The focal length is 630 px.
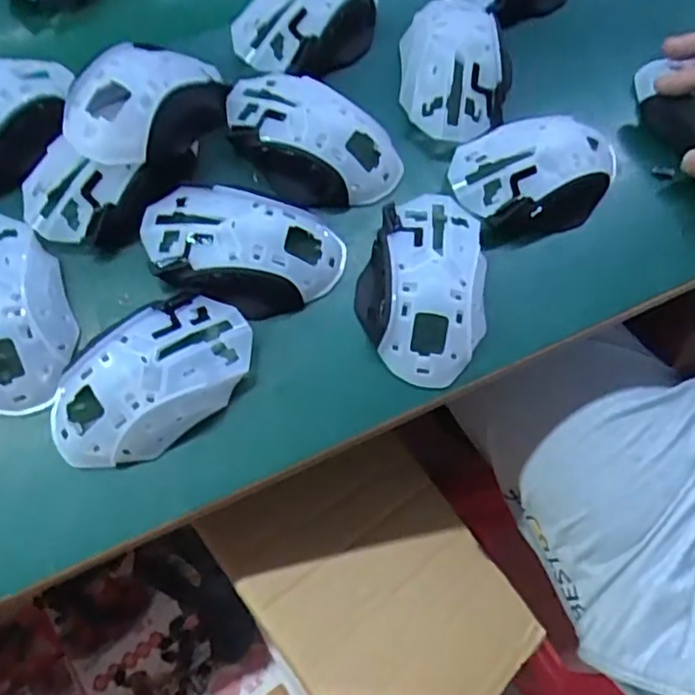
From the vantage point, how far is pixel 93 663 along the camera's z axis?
0.52 metres

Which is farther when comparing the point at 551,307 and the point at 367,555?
the point at 367,555

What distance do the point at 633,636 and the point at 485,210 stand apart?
31.1 centimetres

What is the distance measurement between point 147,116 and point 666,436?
40.4 cm

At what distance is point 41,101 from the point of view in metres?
0.41

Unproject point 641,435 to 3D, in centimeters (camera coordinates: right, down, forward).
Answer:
(20.8, 6.2, 44.5)

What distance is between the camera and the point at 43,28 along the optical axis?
0.47 metres

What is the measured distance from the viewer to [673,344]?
0.71 meters

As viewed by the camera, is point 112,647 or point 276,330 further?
point 112,647

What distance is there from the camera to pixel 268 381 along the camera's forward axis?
1.212 ft

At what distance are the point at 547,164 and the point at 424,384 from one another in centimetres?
15.6

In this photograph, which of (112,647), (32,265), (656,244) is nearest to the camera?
(32,265)

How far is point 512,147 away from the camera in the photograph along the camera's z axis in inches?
15.45

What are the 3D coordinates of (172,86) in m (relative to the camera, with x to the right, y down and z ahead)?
(-0.105, -0.157, 0.383)

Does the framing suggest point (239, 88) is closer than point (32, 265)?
No

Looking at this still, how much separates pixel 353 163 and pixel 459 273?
0.10 meters

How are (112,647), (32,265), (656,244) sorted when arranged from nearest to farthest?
(32,265) < (656,244) < (112,647)

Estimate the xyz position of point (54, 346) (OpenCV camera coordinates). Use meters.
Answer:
(-0.163, 0.000, 0.356)

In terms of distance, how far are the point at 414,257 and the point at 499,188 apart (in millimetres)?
78

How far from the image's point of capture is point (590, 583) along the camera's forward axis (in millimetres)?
464

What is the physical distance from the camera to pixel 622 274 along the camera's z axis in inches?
15.84

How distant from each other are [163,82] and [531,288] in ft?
0.84

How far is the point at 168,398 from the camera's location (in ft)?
1.10
